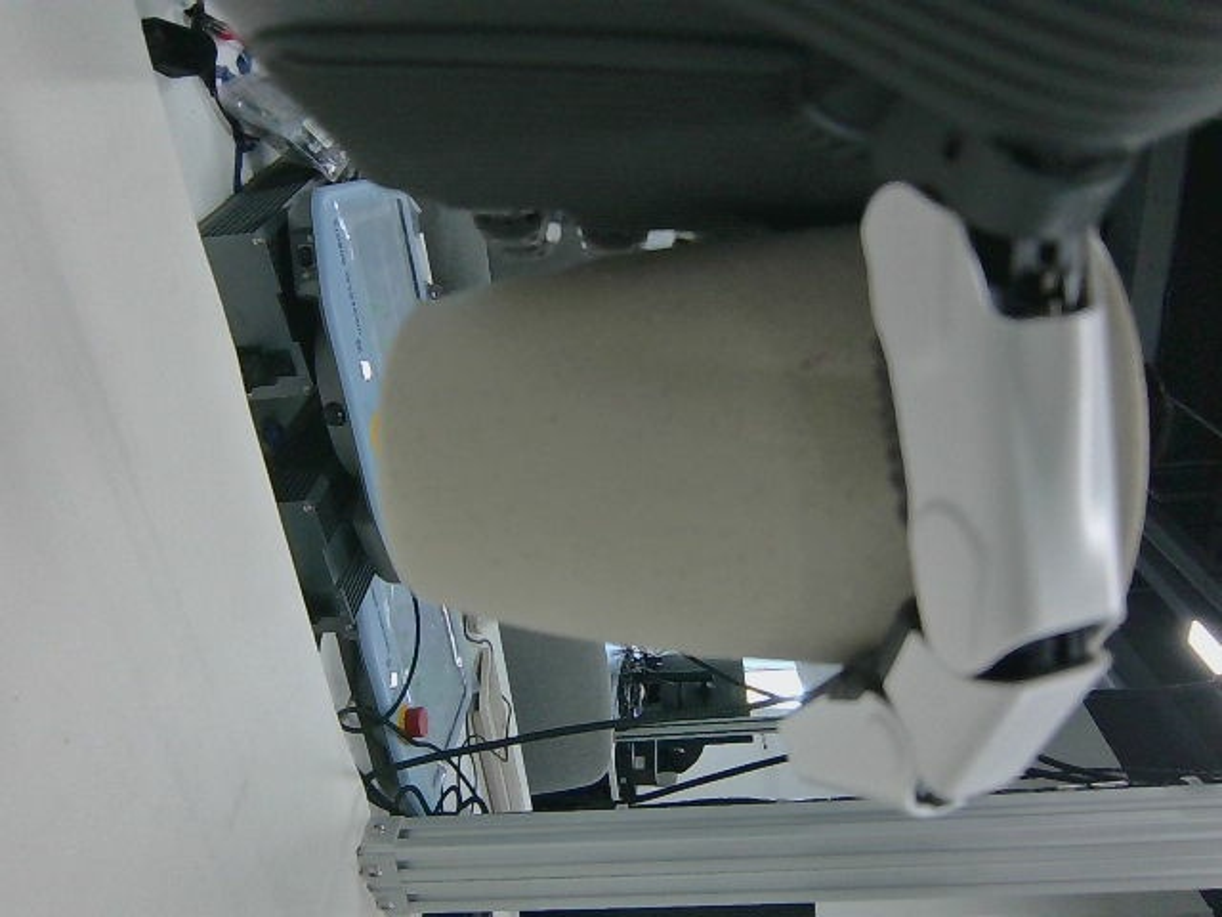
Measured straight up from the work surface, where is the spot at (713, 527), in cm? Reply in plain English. Measured up from the work surface, the spot at (713, 527) is at 26 centimeters.
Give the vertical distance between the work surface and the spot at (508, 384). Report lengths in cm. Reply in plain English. Measured up from the work surface, the spot at (508, 384) is at 23 centimeters.
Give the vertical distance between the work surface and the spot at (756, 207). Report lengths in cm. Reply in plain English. Measured up from the work surface, the spot at (756, 207) is at 26 centimeters.
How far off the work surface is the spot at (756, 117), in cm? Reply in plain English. The spot at (756, 117) is 26 centimeters above the work surface.
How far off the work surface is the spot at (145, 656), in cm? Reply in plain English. Measured up from the work surface, the spot at (145, 656) is at 0 centimeters.
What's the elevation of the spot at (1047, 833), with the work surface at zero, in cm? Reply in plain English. The spot at (1047, 833) is 45 centimeters above the work surface.
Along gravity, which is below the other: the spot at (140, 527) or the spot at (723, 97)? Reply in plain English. The one that's lower is the spot at (140, 527).
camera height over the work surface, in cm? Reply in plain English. The camera is 26 centimeters above the work surface.
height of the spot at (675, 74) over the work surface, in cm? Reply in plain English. Relative to the work surface, the height of the spot at (675, 74) is 25 centimeters.
